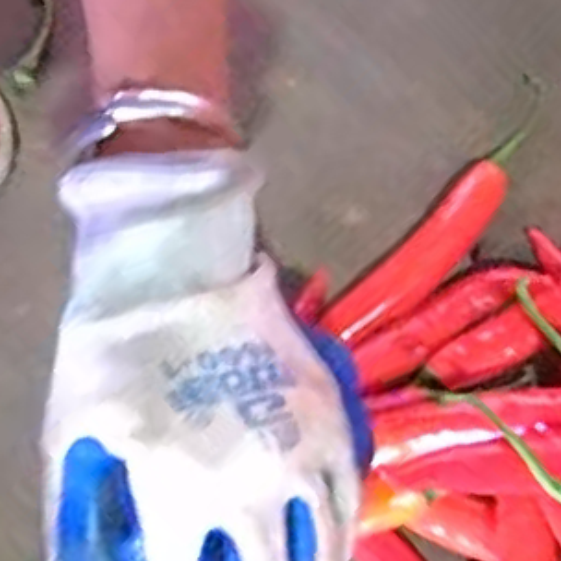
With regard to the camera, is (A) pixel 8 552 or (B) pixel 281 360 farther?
(A) pixel 8 552

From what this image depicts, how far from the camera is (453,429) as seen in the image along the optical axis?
37.7 cm

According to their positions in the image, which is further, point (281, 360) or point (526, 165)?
point (526, 165)

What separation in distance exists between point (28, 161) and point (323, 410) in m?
0.237

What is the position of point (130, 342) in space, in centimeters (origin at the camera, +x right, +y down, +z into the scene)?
(-4.2, 1.7, 30.0)

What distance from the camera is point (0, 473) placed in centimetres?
44.0

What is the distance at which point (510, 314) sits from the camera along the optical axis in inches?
16.26

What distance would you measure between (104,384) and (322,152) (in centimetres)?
20.0

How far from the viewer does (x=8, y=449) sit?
0.443 meters

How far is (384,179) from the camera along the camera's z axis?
45.8 centimetres

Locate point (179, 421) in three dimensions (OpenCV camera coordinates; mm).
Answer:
(-27, 38, 287)

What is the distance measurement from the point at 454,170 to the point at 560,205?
0.049 metres

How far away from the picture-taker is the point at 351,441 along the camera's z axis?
323 millimetres

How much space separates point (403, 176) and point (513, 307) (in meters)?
0.082

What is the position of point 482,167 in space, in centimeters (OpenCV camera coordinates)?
(8.8, -4.9, 44.6)

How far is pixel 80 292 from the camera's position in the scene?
12.53 inches

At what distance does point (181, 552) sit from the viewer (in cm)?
28.6

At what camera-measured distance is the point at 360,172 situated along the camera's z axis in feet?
1.514

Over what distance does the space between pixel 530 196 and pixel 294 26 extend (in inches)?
5.50
